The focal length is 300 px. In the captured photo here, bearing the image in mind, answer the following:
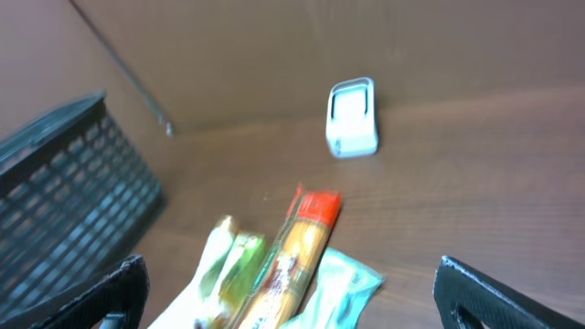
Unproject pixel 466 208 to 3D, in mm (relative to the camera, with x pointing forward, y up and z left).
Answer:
(391, -61, -235)

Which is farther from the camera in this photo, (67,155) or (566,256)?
(67,155)

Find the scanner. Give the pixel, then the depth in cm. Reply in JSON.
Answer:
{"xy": [352, 116], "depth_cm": 54.3}

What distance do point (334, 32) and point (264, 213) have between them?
1.249ft

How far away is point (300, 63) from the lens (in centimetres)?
67.1

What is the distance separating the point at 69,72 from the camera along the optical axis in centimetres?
89.8

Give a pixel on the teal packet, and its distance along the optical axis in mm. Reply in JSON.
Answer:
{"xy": [343, 288], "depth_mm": 348}

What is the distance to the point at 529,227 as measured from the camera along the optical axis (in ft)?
1.124

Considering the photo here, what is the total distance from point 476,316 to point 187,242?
1.866 feet

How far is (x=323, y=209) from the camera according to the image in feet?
1.473

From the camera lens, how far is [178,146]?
0.948m

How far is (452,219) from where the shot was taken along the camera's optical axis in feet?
1.276

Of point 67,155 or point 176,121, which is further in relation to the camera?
point 176,121

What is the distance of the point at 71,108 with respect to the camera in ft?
2.100

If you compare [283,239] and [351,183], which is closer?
[283,239]

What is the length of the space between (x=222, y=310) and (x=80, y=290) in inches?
13.97

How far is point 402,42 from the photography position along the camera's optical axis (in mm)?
550

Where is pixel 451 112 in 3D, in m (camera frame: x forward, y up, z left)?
(0.543, 0.093, -0.297)

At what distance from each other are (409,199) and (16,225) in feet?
1.975
